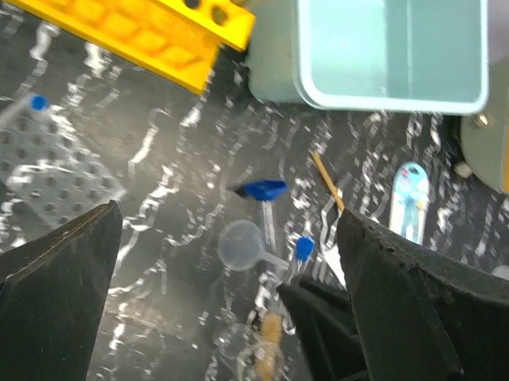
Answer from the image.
<question>Check whether the yellow holed tube rack at (x=78, y=0) sits less than 20 centimetres away from the jaw tips. (yes/no)</question>
<answer>No</answer>
